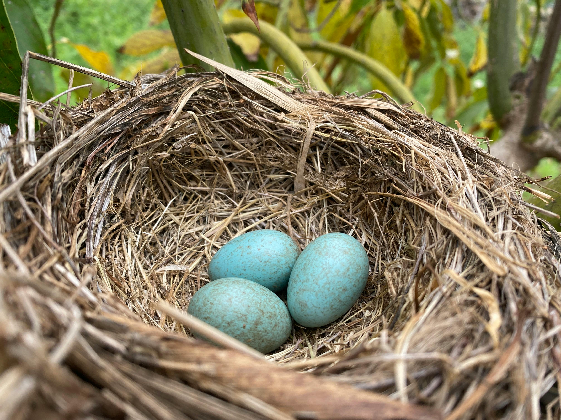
<question>the turquoise egg at (x=243, y=312) further than 8 cm from cam
(Y/N)</question>
<answer>Y</answer>
<question>Is the surface at (x=285, y=168) more distant from the camera than 50 cm? (Y/N)</question>
<answer>N</answer>
<question>Please give distance of the turquoise egg at (x=243, y=312) from the curved branch at (x=364, y=63). Roughly is fine. Answer in a sentence.</question>
<answer>The direct distance between the turquoise egg at (x=243, y=312) and the curved branch at (x=364, y=63) works out to 15 cm.</answer>
<question>What is the distance between the camera and the curved branch at (x=364, y=63)? Roughly is fine. Answer in a sentence.</question>
<answer>The distance between the camera and the curved branch at (x=364, y=63) comes out to 27 cm.</answer>
<question>At what distance from the camera does the surface at (x=177, y=27) appear? Roughly is fine. Answer in a sentence.</question>
<answer>The distance from the camera to the surface at (x=177, y=27) is 19 cm.</answer>
<question>Depth reading at the surface at (x=252, y=272)? Roughly is fine. Answer in a sentence.</question>
<answer>The image puts the surface at (x=252, y=272) at a depth of 19 cm.</answer>
<question>Give me the range from the camera to the surface at (x=258, y=212). Roughly is fine. Answer in a sentence.</question>
<answer>The surface at (x=258, y=212) has a depth from the camera of 21 cm.</answer>
<question>From the surface at (x=285, y=168), how far is the surface at (x=258, y=212)? Roughly is fine. Answer in a sentence.</question>
<answer>The surface at (x=258, y=212) lies at a distance from the surface at (x=285, y=168) of about 2 cm.</answer>
